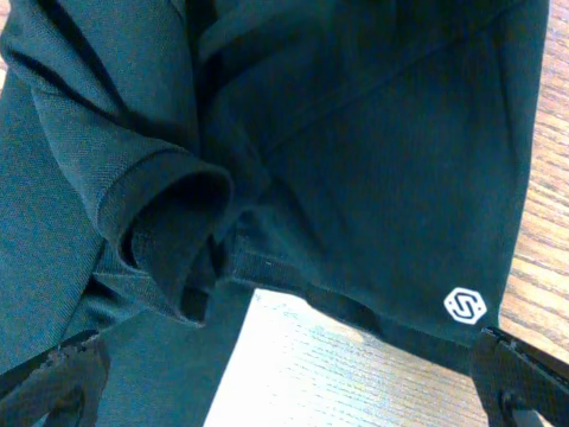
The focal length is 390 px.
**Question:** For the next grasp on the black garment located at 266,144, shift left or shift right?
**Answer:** left

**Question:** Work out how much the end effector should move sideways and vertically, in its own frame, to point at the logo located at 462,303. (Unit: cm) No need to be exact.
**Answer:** Move the gripper 9 cm right and 5 cm down.

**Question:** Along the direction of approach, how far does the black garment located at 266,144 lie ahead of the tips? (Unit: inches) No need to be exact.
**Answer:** 4 in.

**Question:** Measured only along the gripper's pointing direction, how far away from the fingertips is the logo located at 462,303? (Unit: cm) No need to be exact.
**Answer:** About 8 cm, forward only.

